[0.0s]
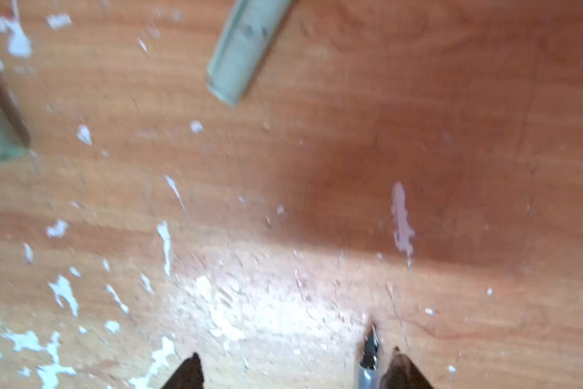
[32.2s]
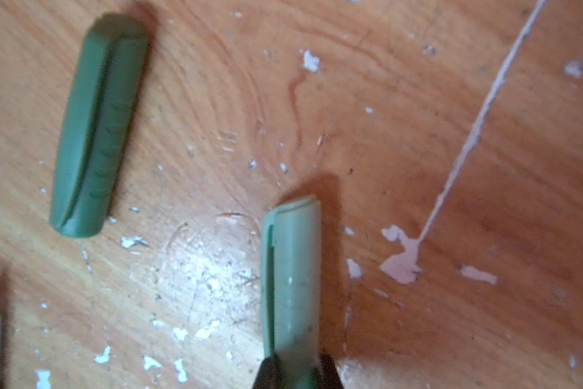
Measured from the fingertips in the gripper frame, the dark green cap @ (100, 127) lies 4.9 cm left, 6.4 cm up and 1.9 cm forward.
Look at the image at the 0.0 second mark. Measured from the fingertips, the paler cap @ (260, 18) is 10.8 cm away.
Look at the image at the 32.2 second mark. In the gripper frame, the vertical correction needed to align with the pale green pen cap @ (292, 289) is 2.7 cm up.
